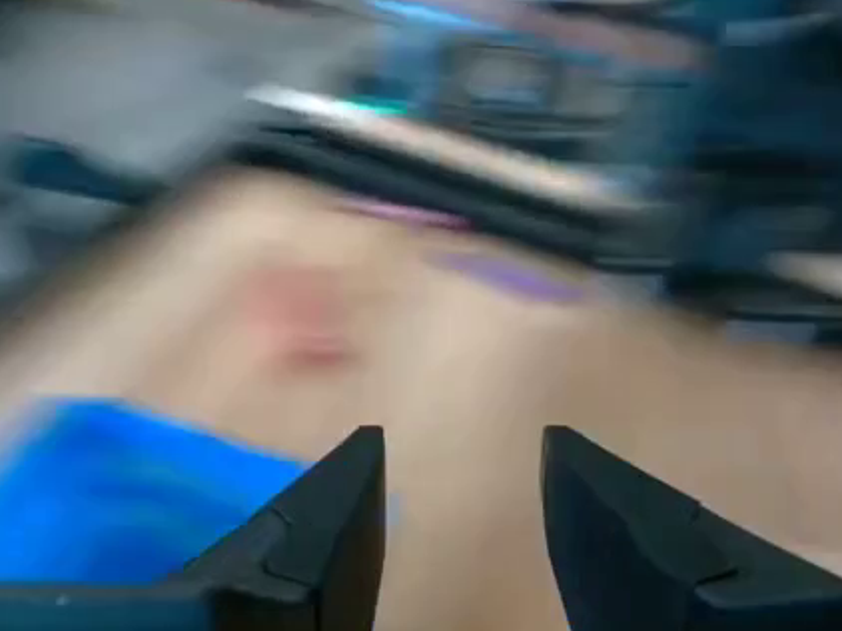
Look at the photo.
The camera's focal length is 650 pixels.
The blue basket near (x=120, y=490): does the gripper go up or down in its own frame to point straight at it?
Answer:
Down.
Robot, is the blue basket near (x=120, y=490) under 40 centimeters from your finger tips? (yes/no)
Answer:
Yes.
